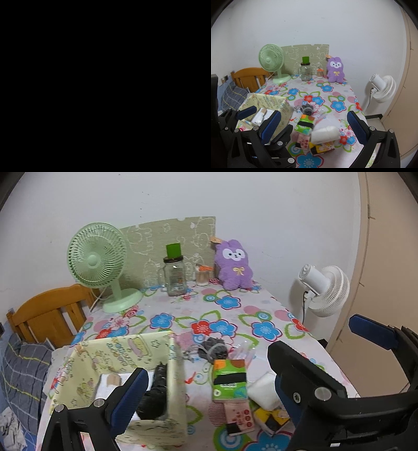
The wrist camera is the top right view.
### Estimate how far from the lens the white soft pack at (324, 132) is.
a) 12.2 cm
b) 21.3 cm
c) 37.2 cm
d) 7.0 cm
b

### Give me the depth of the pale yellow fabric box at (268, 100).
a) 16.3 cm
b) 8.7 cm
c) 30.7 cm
c

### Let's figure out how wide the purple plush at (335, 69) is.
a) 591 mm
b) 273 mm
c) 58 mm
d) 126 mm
d

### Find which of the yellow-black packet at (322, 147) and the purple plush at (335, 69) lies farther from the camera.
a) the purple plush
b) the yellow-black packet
a

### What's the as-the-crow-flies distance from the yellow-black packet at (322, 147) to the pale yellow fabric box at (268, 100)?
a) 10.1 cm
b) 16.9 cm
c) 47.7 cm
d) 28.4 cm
d

